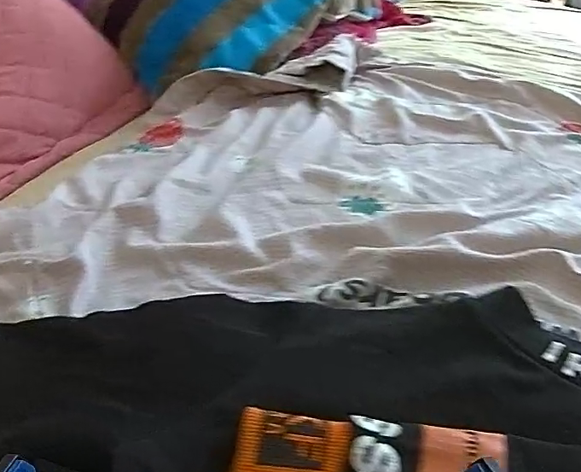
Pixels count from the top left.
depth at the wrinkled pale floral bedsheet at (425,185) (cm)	44.9
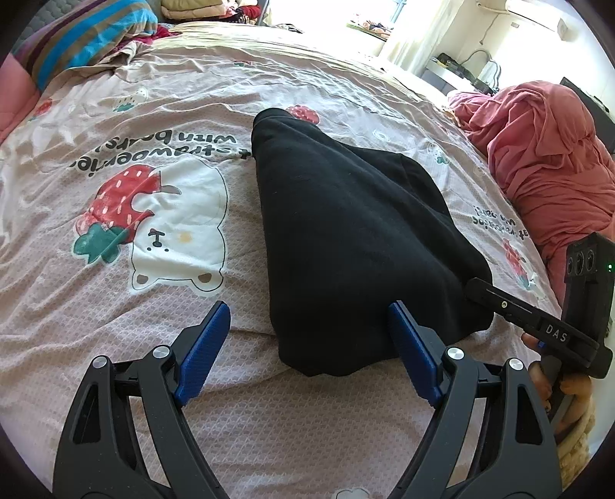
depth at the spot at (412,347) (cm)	8.0
